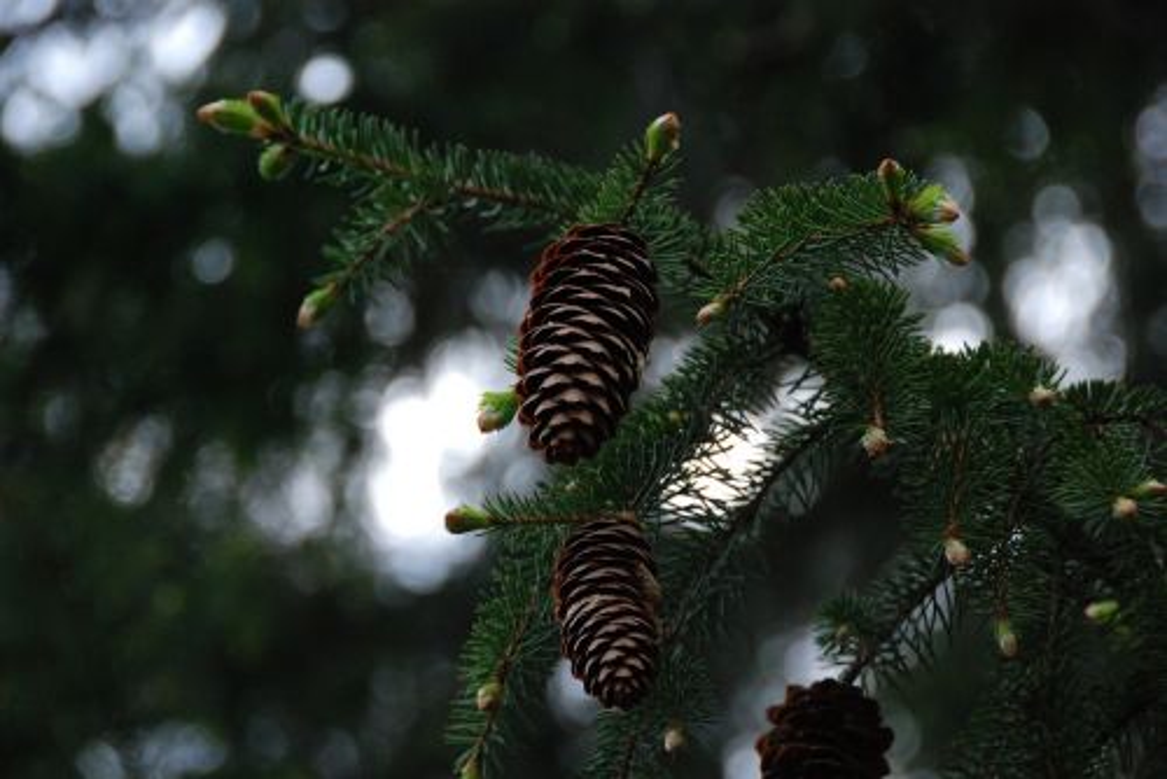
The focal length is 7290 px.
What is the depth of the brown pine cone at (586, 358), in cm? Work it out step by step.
Edge pixels: (612, 223), (555, 463)
Real span: about 9.0 cm
Span in the image = sqrt((612 - 555)^2 + (463 - 223)^2) = 247 px
Depth = focal length * real span / span in the image = 7290 * 9.0 / 247 = 265.6 cm
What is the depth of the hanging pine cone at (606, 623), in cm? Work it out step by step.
Edge pixels: (601, 516), (610, 708)
Real span: about 6.9 cm
Span in the image = sqrt((610 - 601)^2 + (708 - 516)^2) = 192 px
Depth = focal length * real span / span in the image = 7290 * 6.9 / 192 = 262.0 cm
